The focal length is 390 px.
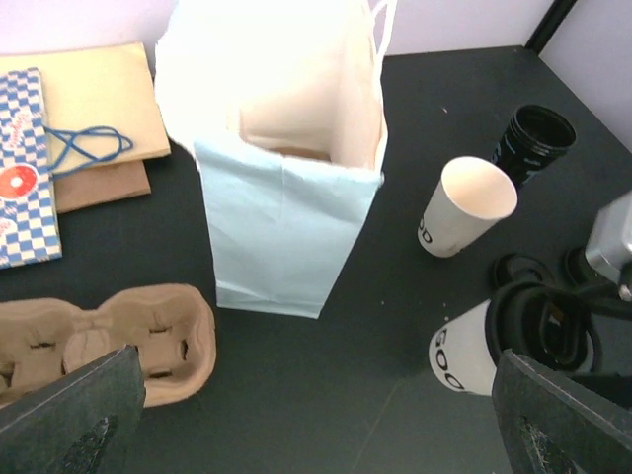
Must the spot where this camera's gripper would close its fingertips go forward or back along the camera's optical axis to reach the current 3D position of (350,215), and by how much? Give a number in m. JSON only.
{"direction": "forward", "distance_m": 0.152}

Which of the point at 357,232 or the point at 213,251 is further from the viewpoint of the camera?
the point at 213,251

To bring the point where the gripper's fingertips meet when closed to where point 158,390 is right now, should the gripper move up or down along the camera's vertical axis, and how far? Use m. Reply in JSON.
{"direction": "down", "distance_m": 0.094}

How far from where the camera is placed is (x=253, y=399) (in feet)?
1.262

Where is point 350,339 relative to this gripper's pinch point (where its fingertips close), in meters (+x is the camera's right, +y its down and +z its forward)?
(0.036, 0.078, 0.337)

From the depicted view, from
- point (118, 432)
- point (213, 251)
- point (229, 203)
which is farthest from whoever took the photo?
point (213, 251)

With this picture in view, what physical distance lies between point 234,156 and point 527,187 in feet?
1.769

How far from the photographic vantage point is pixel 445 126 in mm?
647

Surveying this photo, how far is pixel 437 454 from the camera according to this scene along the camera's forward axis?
15.14 inches

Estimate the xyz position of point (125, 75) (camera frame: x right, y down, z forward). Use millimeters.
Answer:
(-274, -236, 550)

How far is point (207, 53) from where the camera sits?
12.78 inches

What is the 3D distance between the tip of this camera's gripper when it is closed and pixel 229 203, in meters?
0.187

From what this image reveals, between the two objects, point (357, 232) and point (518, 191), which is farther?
point (518, 191)

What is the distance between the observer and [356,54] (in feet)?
1.014

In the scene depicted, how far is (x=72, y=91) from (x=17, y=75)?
0.064 m

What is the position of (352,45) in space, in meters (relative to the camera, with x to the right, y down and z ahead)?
(0.030, -0.168, 0.334)

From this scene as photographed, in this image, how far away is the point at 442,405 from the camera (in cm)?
41.0

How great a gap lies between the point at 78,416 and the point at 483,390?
0.301 meters

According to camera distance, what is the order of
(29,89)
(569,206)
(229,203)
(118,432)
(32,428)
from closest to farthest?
(32,428) → (118,432) → (229,203) → (29,89) → (569,206)

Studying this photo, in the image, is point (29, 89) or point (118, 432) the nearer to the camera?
point (118, 432)

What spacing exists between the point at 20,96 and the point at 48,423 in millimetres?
579

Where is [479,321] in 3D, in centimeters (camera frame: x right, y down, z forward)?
(12.2, 6.1, 28.9)

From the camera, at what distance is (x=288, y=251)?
0.986 feet

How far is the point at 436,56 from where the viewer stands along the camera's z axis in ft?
2.475

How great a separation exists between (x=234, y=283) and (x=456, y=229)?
0.836 ft

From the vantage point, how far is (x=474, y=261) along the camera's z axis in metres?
0.513

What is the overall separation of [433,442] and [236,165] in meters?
0.341
